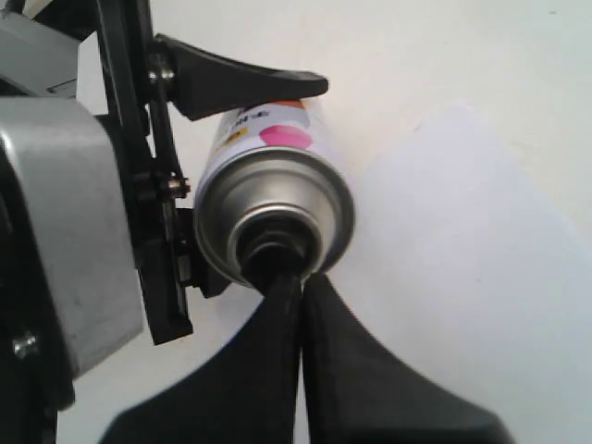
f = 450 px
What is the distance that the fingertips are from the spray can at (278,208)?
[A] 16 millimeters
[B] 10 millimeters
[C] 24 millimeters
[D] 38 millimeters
D
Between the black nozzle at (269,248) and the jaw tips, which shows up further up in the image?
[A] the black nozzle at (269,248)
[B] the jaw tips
A
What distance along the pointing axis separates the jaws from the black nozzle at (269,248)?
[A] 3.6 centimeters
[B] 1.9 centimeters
B
